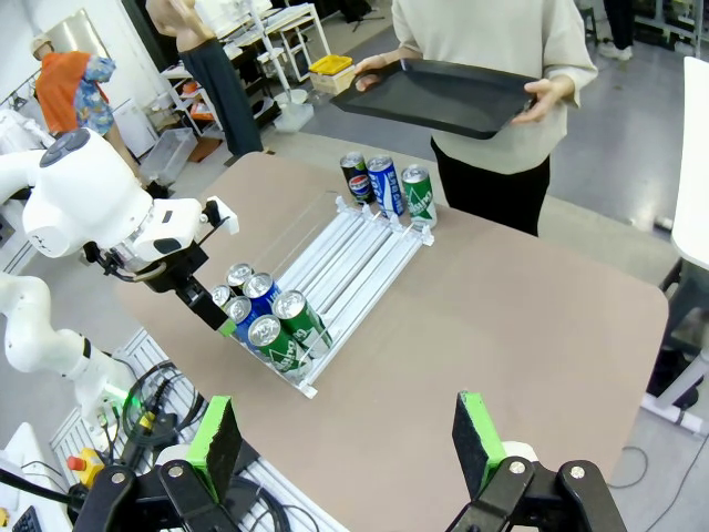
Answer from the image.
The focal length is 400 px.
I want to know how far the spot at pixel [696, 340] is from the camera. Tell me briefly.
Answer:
The camera is separated from the spot at pixel [696, 340] by 1.117 m.
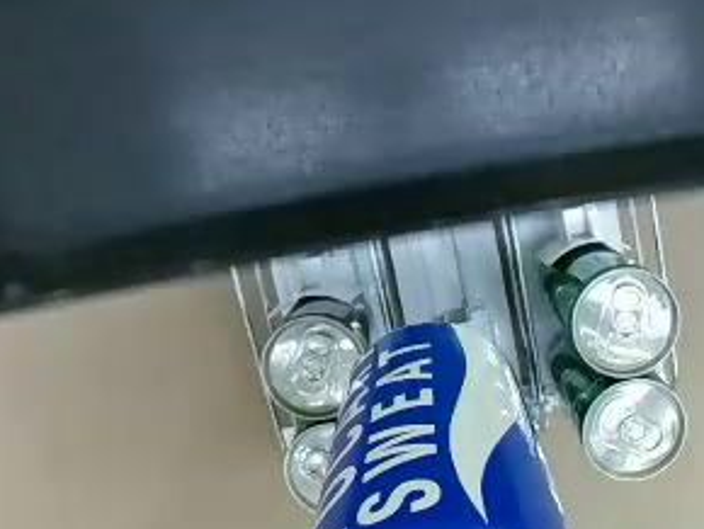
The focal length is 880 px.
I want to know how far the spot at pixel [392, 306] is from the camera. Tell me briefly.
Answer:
The camera is separated from the spot at pixel [392, 306] by 0.534 m.
